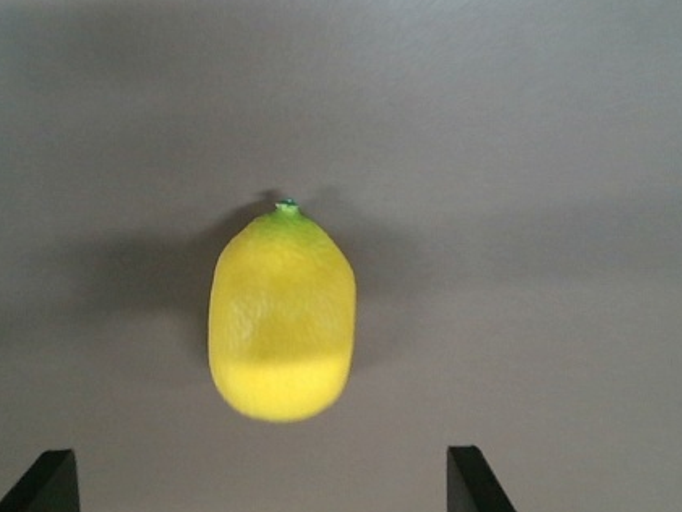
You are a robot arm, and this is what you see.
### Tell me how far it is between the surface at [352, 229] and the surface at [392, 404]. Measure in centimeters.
~9.6 cm

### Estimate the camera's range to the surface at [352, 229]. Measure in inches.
About 11.2 in.

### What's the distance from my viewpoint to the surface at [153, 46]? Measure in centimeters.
I'd estimate 24.8 cm.

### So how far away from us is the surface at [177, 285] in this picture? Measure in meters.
Close to 0.289 m.

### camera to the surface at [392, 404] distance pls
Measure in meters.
It's roughly 0.321 m from the lens.

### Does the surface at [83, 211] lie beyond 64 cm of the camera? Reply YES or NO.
NO.

